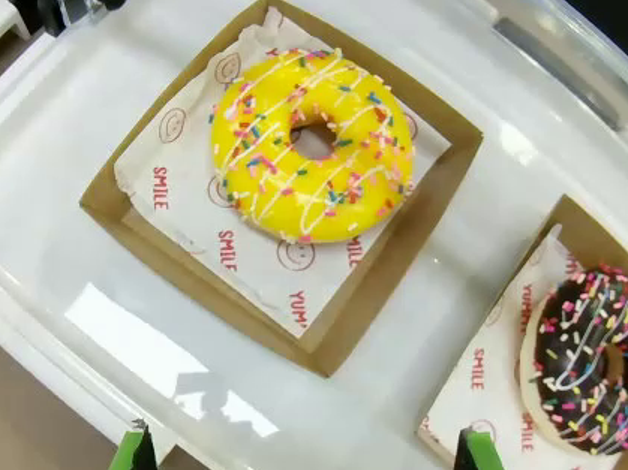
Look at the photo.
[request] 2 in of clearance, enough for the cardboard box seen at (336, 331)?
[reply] Nope.
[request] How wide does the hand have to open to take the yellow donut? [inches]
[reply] Approximately 3.5 in.
